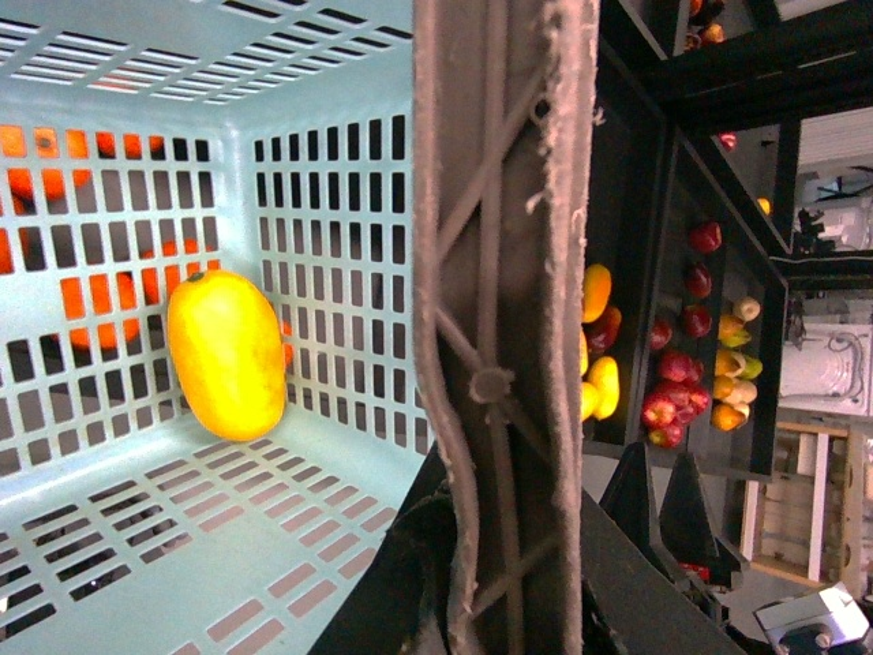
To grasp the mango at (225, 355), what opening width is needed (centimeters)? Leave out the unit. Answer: 6.3
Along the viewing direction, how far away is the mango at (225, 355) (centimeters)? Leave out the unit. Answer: 29.9
